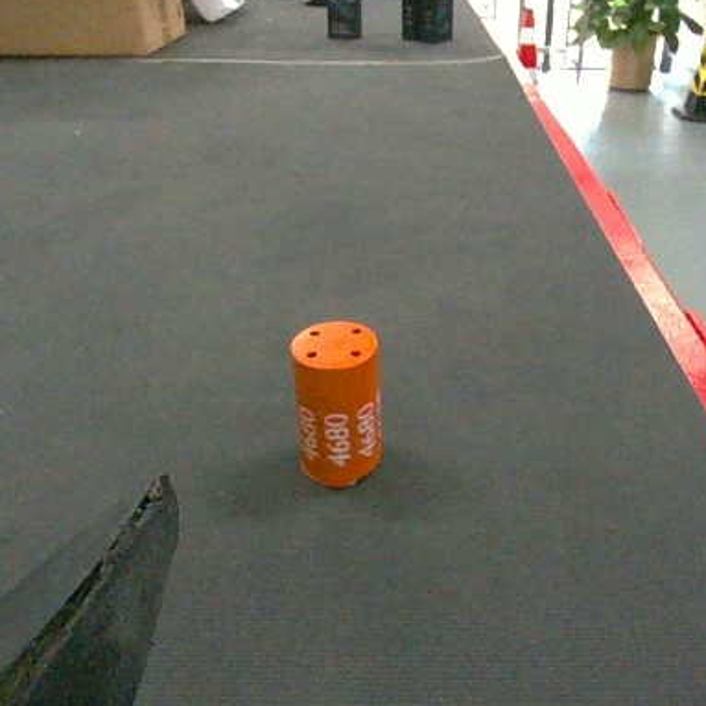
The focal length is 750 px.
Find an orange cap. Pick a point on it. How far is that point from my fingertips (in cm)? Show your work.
Where the fingertips would meet: at (478, 469), depth: about 10.1 cm
Orange cap: at (338, 404), depth: about 37.8 cm
Forward = object depth - fingertip depth = 37.8 - 10.1 = 27.7 cm
Right of the fingertips: about -4.6 cm
Down from the fingertips: about 3.0 cm
Straight-line distance = sqrt(forward^2 + right^2 + down^2) = sqrt(27.7^2 + (-4.6)^2 + 3.0^2) = 28.2 cm
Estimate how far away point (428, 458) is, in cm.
42.6
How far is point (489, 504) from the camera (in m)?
0.395
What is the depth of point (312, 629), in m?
0.328
